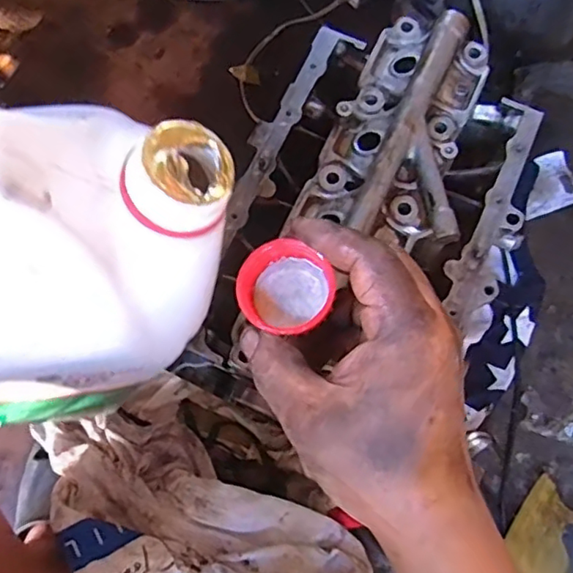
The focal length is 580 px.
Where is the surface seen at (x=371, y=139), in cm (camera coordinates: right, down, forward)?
(7.3, -12.7, 50.6)

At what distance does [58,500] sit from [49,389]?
35.6 centimetres

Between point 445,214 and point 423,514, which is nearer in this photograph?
point 423,514

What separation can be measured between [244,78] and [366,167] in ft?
1.399

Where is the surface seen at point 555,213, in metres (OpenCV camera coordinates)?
(0.373, -0.101, 0.810)

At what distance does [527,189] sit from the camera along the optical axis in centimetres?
80.3

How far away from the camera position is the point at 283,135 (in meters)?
0.575

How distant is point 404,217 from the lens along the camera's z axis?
0.487m

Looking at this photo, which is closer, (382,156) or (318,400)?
(318,400)

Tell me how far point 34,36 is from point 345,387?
844 millimetres

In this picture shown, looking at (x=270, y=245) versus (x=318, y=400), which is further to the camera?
(x=270, y=245)

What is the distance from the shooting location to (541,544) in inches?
26.91

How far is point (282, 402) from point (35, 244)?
0.113 metres

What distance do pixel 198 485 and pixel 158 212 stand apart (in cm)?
47.1

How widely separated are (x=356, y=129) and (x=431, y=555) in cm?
37.7

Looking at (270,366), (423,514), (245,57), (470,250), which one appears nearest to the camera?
(423,514)

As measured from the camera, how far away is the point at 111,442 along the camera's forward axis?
653mm

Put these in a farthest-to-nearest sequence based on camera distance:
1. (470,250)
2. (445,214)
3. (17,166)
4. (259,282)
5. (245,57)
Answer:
(245,57) > (470,250) > (445,214) > (259,282) > (17,166)

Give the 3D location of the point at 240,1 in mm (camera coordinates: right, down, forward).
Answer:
(-69, -430, 884)

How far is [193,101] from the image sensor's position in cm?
85.0

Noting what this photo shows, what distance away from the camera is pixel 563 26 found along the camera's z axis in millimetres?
722

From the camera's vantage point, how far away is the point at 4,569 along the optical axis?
587mm

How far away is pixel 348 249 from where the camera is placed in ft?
0.815
